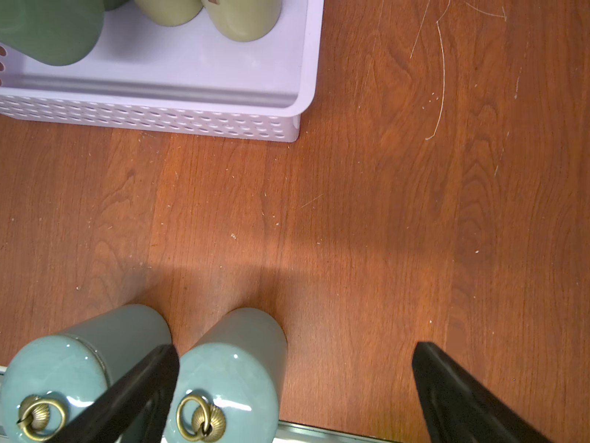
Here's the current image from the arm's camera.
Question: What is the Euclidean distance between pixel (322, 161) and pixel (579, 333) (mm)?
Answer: 278

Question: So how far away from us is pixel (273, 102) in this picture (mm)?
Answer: 250

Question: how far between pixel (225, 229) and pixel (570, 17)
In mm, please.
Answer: 390

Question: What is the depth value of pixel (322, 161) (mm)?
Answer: 245

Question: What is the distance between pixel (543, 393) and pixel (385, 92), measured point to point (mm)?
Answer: 299

